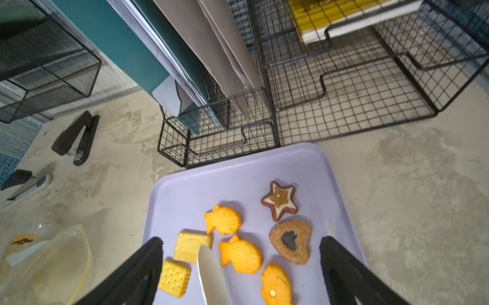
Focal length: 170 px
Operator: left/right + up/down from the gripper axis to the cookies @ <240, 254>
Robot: Left by 0.4 centimetres, down by 12.7 centimetres.
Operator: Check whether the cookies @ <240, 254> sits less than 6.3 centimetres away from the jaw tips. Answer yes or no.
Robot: No.
